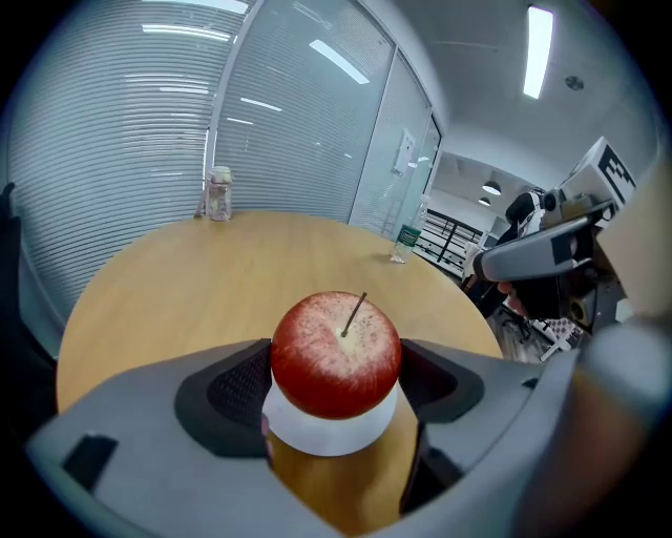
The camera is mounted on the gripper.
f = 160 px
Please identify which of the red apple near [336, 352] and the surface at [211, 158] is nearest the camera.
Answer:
the red apple near [336, 352]
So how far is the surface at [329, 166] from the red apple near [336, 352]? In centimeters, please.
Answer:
about 114.1 cm
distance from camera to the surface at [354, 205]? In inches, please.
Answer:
about 52.2 in
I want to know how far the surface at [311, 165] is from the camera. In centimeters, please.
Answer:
about 86.1 cm
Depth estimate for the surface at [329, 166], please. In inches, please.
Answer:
about 37.5 in
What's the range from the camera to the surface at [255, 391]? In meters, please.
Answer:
about 0.058 m
